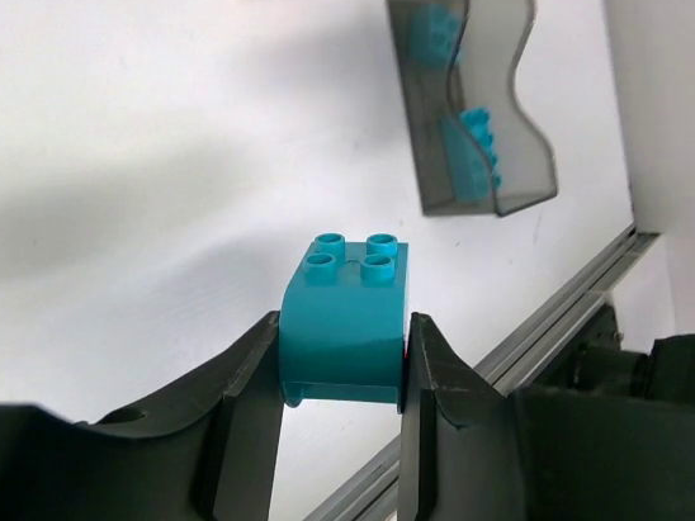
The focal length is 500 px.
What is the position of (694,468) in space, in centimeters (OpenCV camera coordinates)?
(2.3, 1.4, 3.2)

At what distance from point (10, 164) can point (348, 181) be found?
0.177 metres

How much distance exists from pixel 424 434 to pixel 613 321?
56.1 centimetres

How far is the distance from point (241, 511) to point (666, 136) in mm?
704

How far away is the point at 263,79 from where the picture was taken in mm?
274

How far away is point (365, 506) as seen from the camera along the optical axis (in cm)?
32.4

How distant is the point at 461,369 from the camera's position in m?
0.100

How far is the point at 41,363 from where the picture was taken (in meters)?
0.203

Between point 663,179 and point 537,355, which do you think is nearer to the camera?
point 537,355

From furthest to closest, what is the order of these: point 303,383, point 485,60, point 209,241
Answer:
point 485,60 > point 209,241 > point 303,383

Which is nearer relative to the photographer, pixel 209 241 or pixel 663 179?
pixel 209 241

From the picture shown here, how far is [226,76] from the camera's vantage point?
259 millimetres

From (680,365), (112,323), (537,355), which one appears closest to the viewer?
(112,323)

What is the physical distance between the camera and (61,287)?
0.685 ft

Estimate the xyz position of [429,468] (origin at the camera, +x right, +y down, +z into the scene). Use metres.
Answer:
(0.012, 0.030, 0.071)

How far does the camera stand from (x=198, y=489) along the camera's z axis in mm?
67

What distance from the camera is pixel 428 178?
0.358 meters

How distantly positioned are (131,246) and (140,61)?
0.281 feet

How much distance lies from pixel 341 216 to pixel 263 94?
3.32 inches

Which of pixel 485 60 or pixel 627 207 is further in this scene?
pixel 627 207

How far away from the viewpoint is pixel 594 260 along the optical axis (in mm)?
552

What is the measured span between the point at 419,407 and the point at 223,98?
0.724 ft

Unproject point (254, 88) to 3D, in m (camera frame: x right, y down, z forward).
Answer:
(-0.050, -0.093, 0.270)
